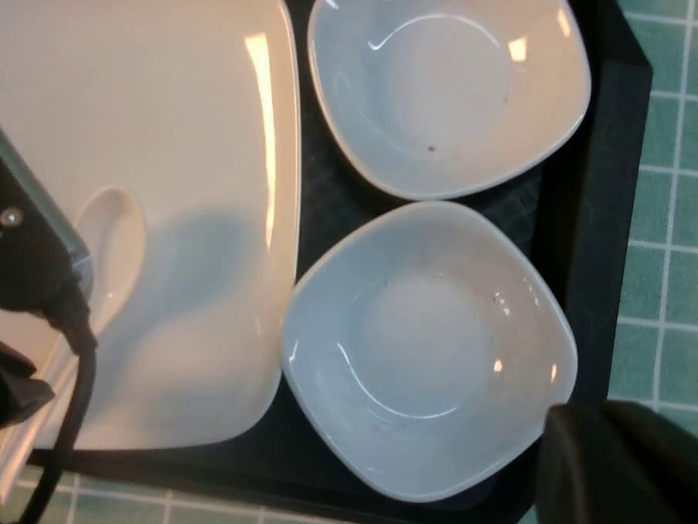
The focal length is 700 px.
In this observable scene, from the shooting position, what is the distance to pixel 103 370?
13.77 inches

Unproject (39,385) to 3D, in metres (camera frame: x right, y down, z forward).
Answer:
(-0.134, 0.054, 0.303)

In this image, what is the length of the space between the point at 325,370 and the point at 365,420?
0.032m

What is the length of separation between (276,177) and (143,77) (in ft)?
0.286

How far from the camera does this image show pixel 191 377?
13.73 inches

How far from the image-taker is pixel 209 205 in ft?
1.179

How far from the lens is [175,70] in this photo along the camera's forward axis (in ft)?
1.198

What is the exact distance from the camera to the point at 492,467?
0.330 m

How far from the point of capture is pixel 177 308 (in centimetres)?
35.4

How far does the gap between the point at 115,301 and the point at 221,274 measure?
0.055 metres

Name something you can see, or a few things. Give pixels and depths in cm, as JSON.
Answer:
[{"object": "tray", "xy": [601, 176], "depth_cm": 33.6}, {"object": "plate", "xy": [174, 99], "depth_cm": 36.4}]

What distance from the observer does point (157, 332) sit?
35.3cm

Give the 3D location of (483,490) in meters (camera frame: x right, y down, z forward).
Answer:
(0.066, 0.113, 0.347)

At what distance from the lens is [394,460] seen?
33.9 cm

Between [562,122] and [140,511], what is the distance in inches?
11.18
